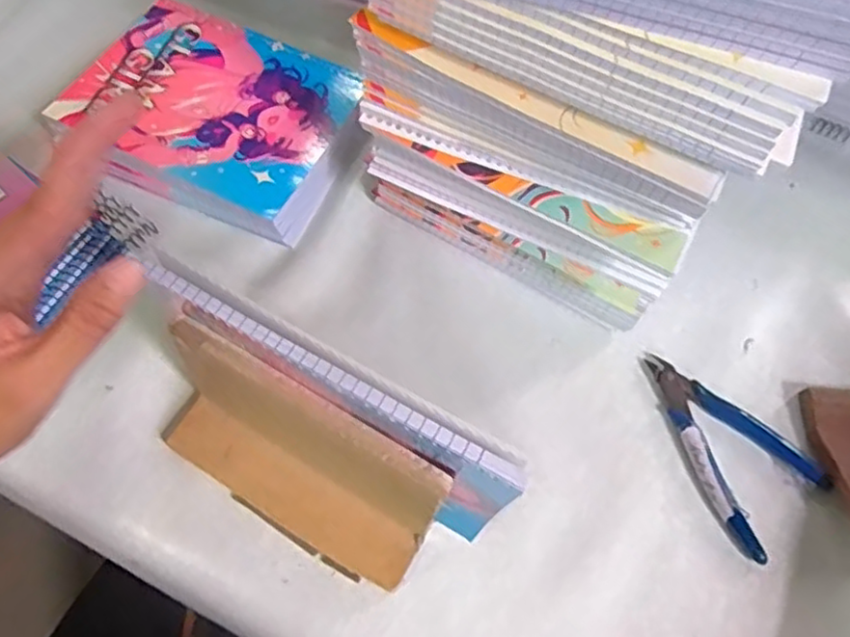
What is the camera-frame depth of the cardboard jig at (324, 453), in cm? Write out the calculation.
Edge pixels: (170, 330), (443, 499)
True span across the line of sight ≈ 17.1 cm
Span in the image = √((443 − 170)² + (499 − 330)²) = 321 px
Focal length ≈ 680 px
Depth = focal length × true span ÷ span in the image = 680 × 17.1 ÷ 321 = 36.2 cm
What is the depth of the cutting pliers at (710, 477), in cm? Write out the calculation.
Edge pixels: (651, 354), (820, 488)
True span across the line of sight ≈ 13.4 cm
Span in the image = √((820 − 651)² + (488 − 354)²) = 216 px
Depth = focal length × true span ÷ span in the image = 680 × 13.4 ÷ 216 = 42.2 cm
